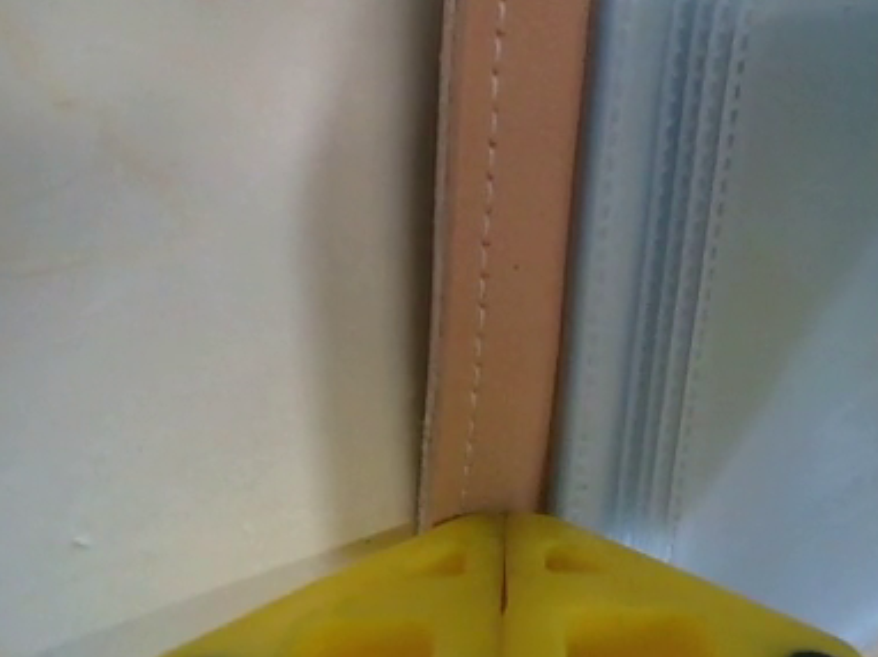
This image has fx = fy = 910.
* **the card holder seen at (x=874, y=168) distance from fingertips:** 6 centimeters.
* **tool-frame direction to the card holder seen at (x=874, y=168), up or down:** Up.
